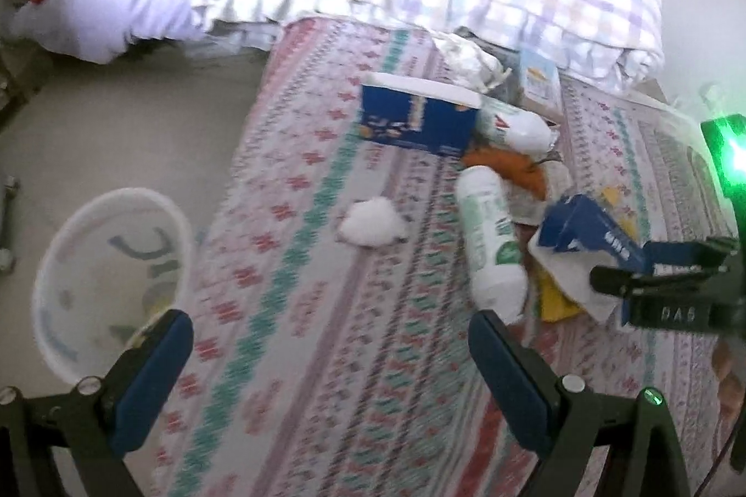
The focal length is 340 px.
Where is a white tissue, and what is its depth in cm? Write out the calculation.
Pixel: (372, 222)
Opposite edges: (338, 232), (400, 216)
Apparent span = √((400 − 338)² + (232 − 216)²) = 64 px
Real span ≈ 4.3 cm
Depth = focal length × real span / apparent span = 340 × 4.3 / 64 = 22.8 cm
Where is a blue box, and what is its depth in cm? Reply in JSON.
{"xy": [415, 113], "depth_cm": 24.2}
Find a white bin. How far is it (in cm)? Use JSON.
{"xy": [119, 262], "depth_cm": 32.8}
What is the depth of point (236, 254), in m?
0.230
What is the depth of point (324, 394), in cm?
18.0
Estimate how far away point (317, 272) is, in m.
0.222
